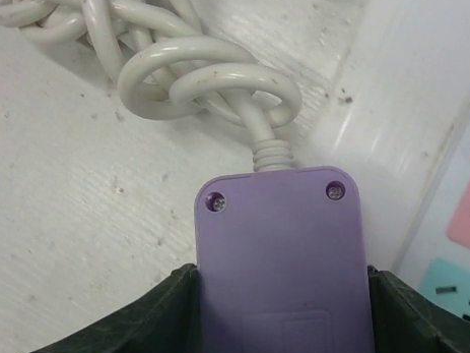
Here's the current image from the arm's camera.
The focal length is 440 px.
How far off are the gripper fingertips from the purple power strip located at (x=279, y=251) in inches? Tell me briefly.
0.9 in from the fingertips.

